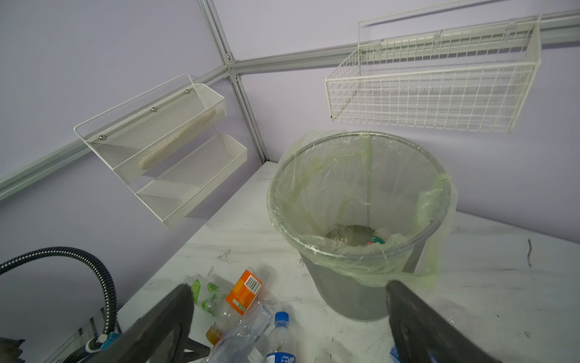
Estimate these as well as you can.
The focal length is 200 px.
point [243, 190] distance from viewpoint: 0.844 m
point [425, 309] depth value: 0.072 m
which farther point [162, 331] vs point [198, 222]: point [198, 222]
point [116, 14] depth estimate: 0.500 m
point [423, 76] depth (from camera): 0.413 m
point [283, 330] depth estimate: 0.428 m
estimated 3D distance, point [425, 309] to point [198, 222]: 0.830 m
